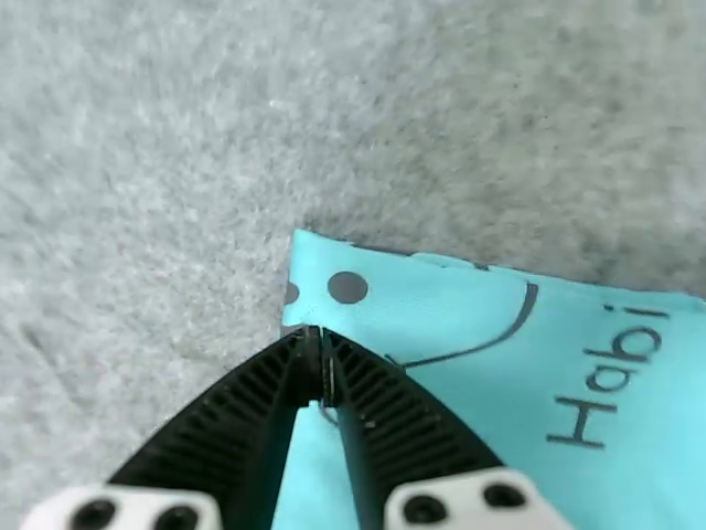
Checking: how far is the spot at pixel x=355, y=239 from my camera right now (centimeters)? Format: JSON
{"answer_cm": 15.2}
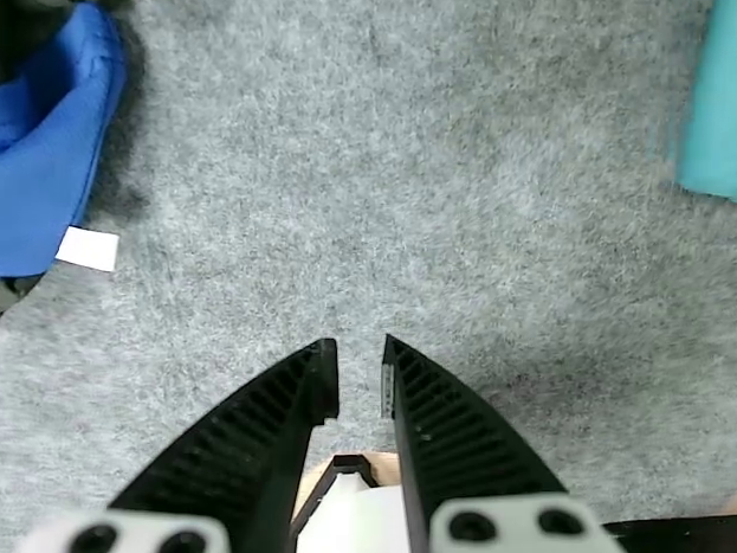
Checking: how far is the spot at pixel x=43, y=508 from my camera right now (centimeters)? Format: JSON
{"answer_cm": 26.8}
